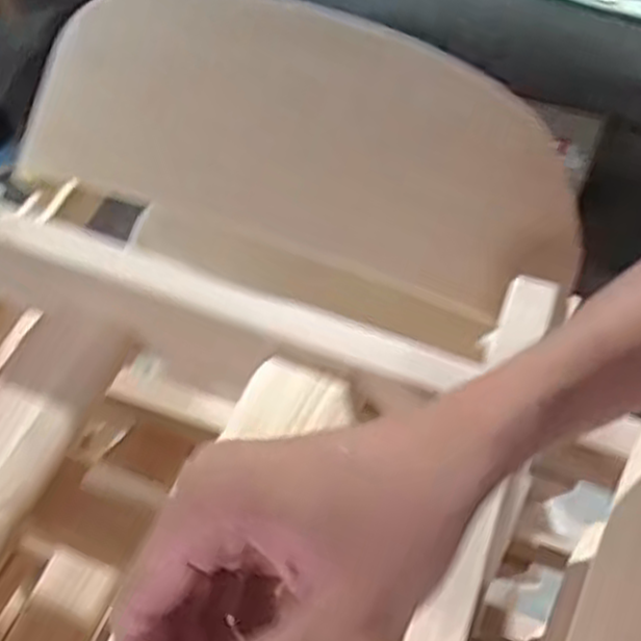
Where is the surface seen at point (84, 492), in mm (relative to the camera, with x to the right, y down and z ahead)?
(-182, 133, 635)

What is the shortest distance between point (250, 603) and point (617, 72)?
1.314 m

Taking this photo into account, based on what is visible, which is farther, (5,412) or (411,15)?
(411,15)

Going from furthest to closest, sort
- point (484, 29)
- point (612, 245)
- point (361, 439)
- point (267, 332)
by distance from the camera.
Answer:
1. point (612, 245)
2. point (484, 29)
3. point (267, 332)
4. point (361, 439)

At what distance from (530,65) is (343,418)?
1.111 metres

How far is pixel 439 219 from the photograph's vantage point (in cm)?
58.8

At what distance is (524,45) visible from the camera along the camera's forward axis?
1.454 metres

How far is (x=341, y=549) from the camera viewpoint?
22.6cm

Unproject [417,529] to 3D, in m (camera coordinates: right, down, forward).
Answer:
(0.027, 0.059, 0.230)

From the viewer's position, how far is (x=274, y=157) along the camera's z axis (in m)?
0.606

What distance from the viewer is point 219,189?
611mm

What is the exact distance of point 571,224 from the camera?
1.989ft

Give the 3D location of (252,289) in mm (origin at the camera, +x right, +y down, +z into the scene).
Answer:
(-50, -22, 611)

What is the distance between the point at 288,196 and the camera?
60.2cm

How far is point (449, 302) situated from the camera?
1.946ft

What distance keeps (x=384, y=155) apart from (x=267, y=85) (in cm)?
9.9

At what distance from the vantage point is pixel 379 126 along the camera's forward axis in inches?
23.15

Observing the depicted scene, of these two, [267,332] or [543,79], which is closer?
[267,332]

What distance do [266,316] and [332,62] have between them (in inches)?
7.23

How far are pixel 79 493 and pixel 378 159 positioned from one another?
33.6cm

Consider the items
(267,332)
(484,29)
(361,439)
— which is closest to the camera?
(361,439)

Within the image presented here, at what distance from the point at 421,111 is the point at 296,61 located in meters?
0.097

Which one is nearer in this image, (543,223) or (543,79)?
(543,223)
